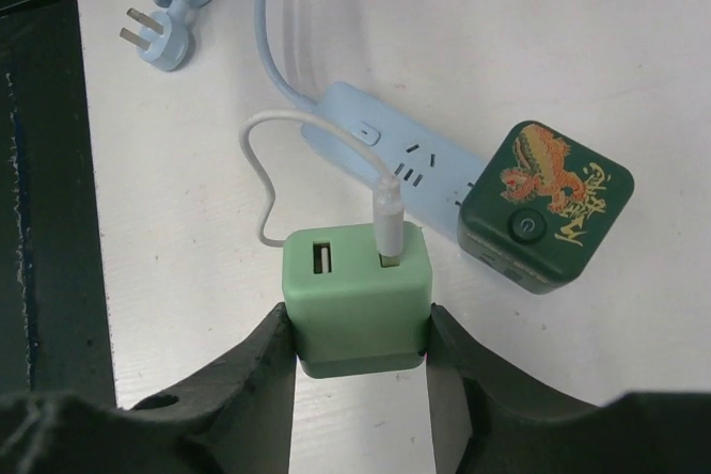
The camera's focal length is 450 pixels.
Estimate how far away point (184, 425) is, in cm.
5.5
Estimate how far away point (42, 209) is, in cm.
33.1
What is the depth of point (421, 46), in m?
0.30
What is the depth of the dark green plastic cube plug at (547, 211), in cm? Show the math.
True size ≈ 5.5 cm
Opposite edges: (484, 170), (599, 244)
Size in the image = √((599 - 484)² + (244 - 170)²) = 137 px
Distance = focal length · true size / size in the image = 450 · 5.5 / 137 = 18.1 cm
